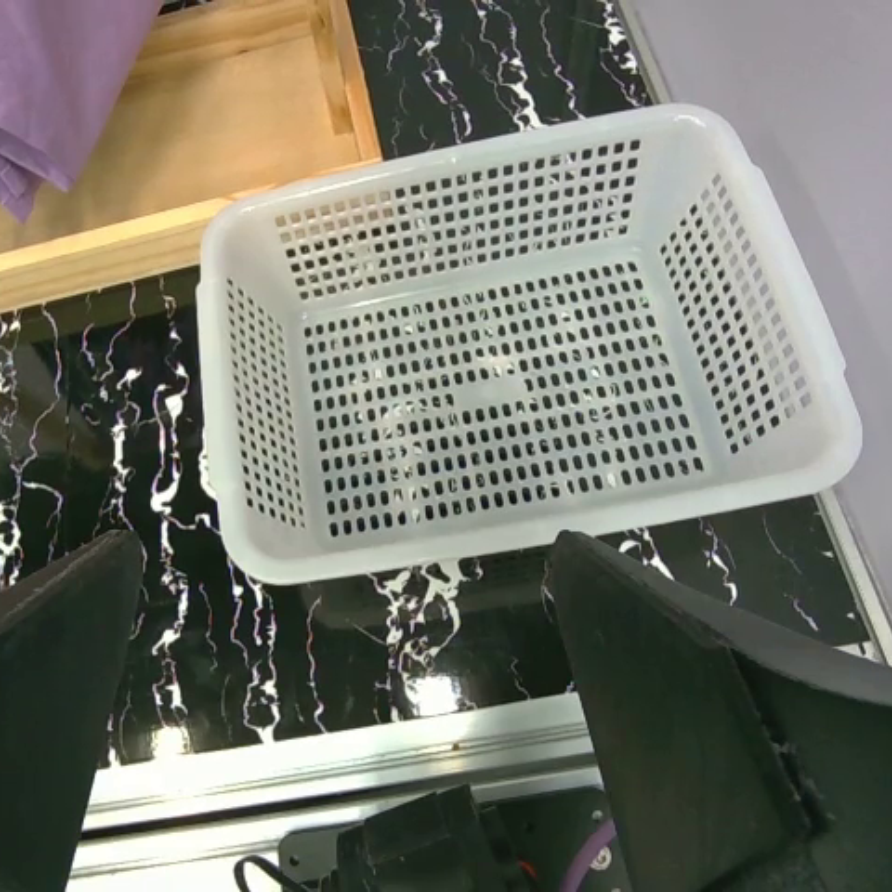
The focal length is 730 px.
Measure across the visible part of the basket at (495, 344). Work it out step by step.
True span ≈ 35.5 cm
Edge pixels: (205, 405), (811, 284)
Span in the image = √((811 − 205)² + (405 − 284)²) = 618 px
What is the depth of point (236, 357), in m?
0.465
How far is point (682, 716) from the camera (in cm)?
9.2
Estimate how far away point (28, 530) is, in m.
0.546
